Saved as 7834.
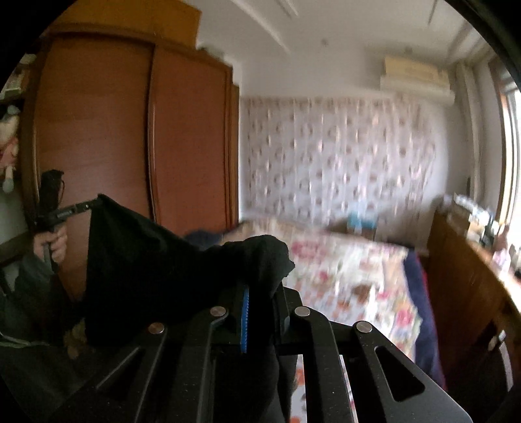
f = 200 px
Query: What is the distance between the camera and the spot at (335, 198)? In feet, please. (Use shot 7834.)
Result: 6.9 feet
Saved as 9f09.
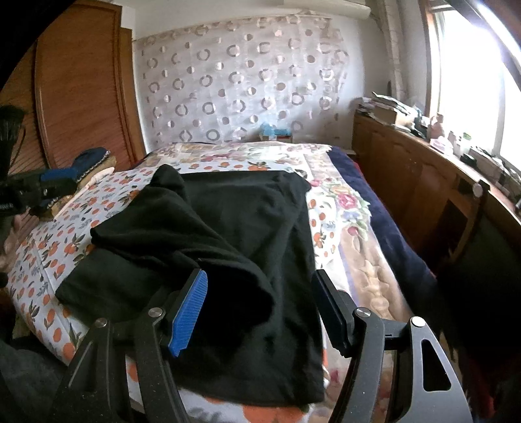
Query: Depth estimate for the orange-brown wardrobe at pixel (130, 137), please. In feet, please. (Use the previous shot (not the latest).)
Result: 2.8 feet
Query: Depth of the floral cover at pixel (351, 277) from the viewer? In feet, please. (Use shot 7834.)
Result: 3.5 feet
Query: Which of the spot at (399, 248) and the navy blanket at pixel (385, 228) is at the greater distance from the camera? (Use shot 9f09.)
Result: the navy blanket at pixel (385, 228)
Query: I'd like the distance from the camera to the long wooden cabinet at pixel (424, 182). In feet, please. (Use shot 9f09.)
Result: 3.1 feet
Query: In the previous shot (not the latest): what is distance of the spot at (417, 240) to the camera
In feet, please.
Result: 5.7 feet
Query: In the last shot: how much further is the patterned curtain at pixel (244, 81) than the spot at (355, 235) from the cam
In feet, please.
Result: 3.4 feet
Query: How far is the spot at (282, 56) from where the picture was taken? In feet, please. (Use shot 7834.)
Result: 6.0 feet
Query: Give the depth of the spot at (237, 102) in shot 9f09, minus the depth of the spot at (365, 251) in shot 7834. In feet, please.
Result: 1.4 feet
